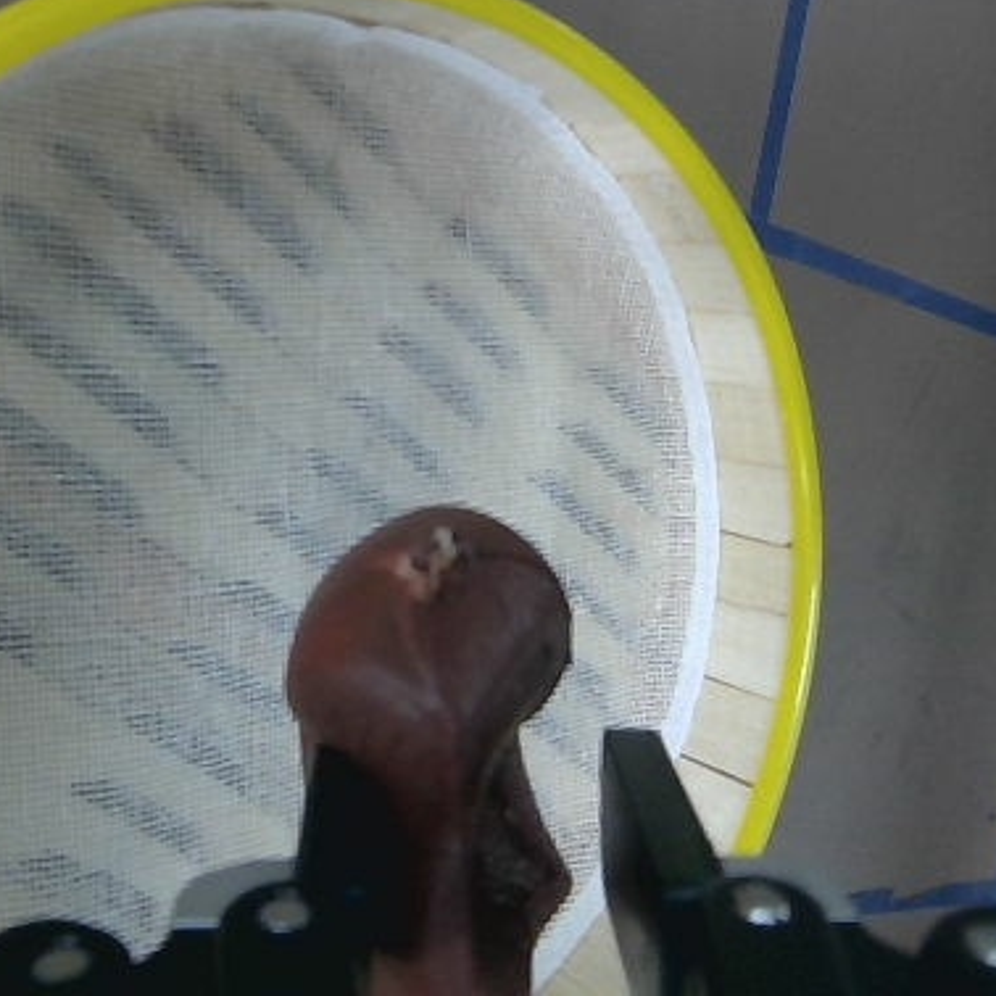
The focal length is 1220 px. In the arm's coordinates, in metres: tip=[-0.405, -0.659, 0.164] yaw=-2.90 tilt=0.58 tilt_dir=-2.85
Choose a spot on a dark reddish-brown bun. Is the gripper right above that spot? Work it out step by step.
Dark reddish-brown bun: pixel (428, 694)
Going straight down, the gripper lands at: (488, 805)
Offset right in the picture ≈ -0.018 m
Offset up in the picture ≈ 0.022 m
Picture right, in the arm's axes = (cos(yaw), sin(yaw)) = (cos(-2.90), sin(-2.90)) = (-0.971, -0.239)
Picture up, in the arm's axes = (-sin(yaw), cos(yaw)) = (0.239, -0.971)
Move = offset right × picture right + offset up × picture up = -0.018 × (-0.971, -0.239) + 0.022 × (0.239, -0.971) = (0.023, -0.017) m
New position = tip + move = (-0.405, -0.659) + (0.023, -0.017) = (-0.382, -0.676) m
Distance to move = √(0.023² + (-0.017)²) = 0.029 m
Lined up (within 0.02 m)? 0.029 ≥ 0.02, so no
